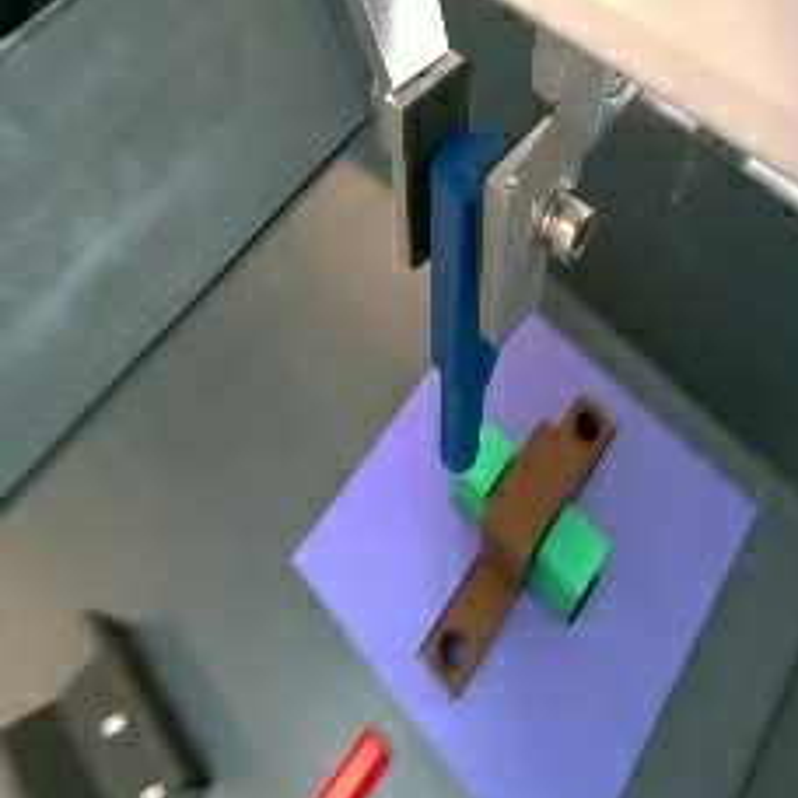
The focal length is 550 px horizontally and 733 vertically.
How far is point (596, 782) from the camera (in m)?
0.32
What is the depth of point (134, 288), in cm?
49.9
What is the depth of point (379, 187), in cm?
56.4
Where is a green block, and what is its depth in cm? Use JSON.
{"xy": [572, 558], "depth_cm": 31.7}
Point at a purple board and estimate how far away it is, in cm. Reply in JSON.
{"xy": [547, 733], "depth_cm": 33.4}
